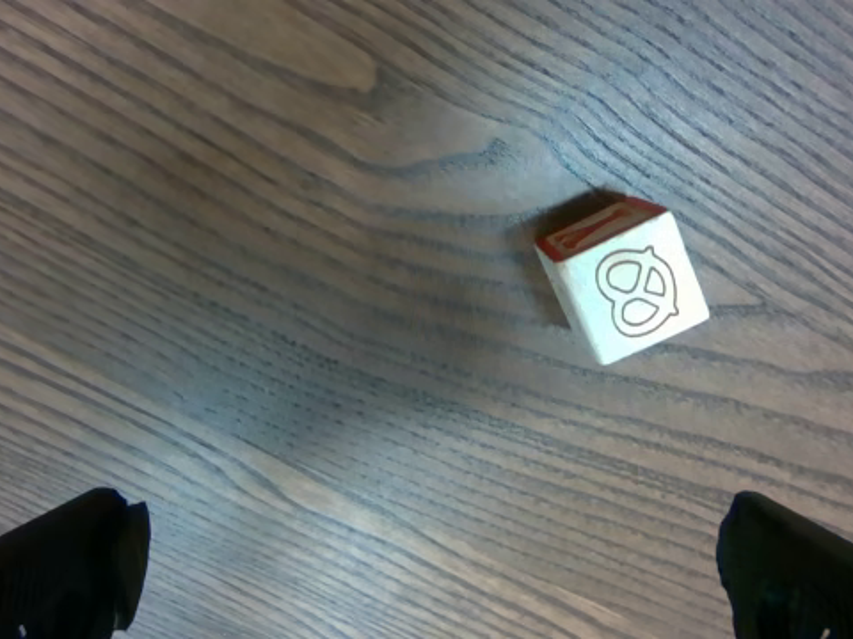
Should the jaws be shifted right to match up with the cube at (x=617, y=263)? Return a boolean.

True

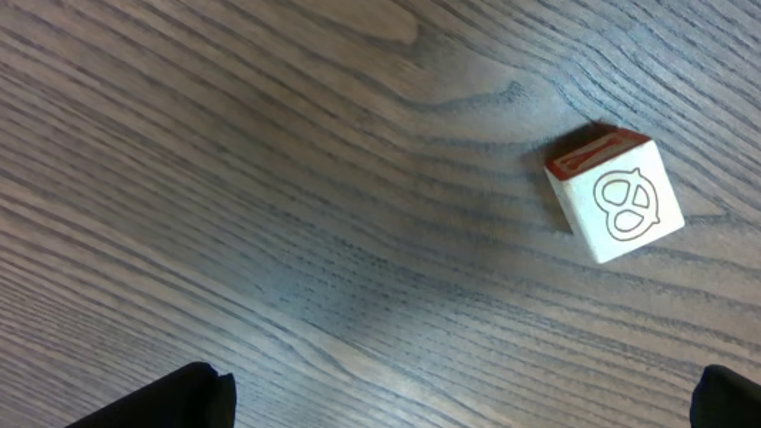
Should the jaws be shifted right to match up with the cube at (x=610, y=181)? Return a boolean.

True

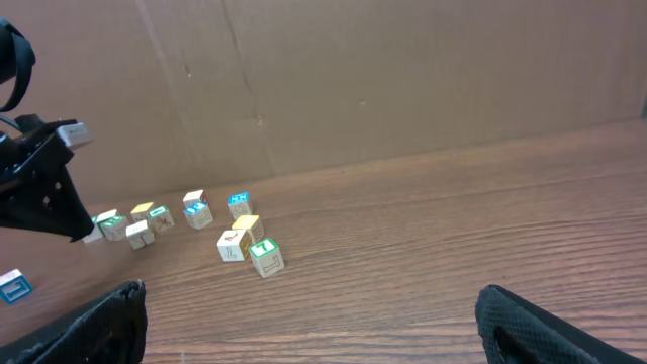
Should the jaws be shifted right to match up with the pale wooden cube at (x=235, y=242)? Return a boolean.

False

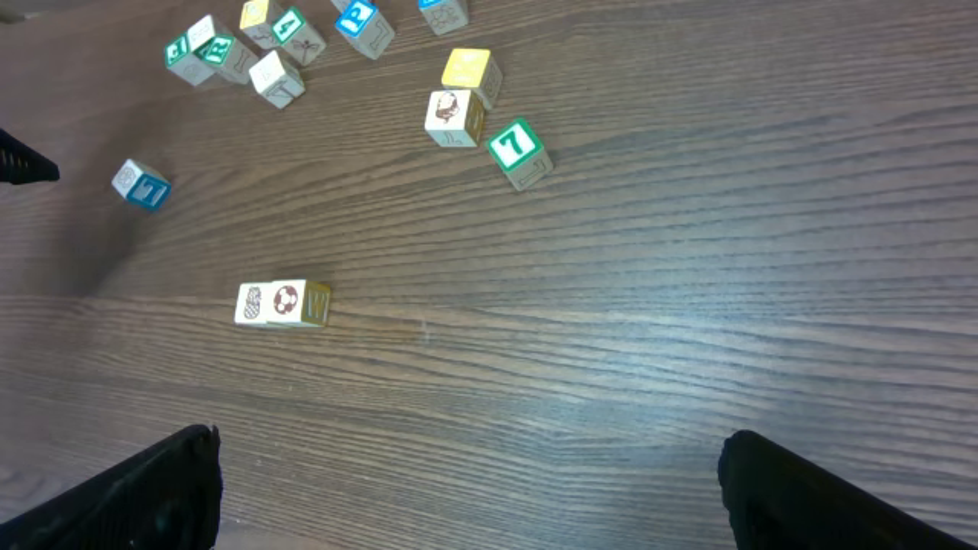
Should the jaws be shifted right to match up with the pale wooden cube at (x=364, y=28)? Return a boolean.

False

